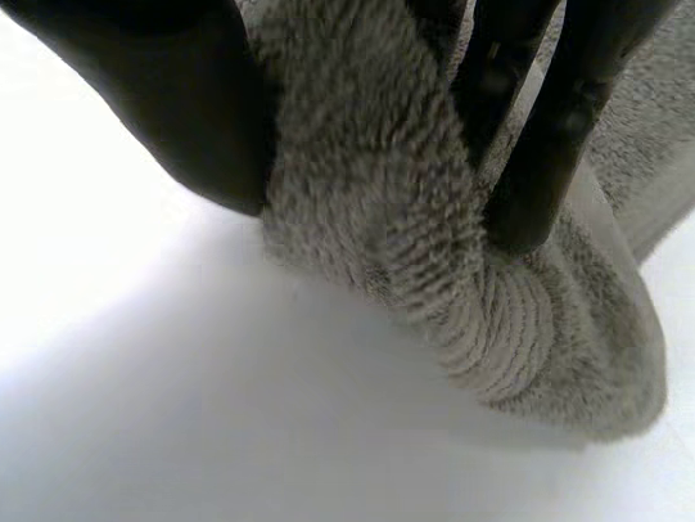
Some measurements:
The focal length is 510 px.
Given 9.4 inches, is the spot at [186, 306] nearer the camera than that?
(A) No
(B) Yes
B

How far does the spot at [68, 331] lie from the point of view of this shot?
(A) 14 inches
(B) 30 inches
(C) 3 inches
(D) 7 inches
D

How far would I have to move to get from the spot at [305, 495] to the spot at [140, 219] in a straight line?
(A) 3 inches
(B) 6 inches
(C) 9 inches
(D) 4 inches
D

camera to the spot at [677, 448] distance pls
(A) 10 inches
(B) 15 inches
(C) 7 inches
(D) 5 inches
C

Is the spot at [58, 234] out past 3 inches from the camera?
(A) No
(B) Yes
B

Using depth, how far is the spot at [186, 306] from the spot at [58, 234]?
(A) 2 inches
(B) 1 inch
A

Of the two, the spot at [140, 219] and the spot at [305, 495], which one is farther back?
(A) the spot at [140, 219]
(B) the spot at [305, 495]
A

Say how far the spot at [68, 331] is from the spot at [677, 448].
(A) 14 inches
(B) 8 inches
B

